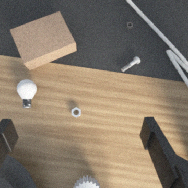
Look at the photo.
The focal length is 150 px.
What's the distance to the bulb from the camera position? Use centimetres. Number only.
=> 19.9
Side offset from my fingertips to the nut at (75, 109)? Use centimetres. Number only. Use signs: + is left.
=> 1.1
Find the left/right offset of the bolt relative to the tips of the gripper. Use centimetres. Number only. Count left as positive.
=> -7.5
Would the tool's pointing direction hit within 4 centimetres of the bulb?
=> no
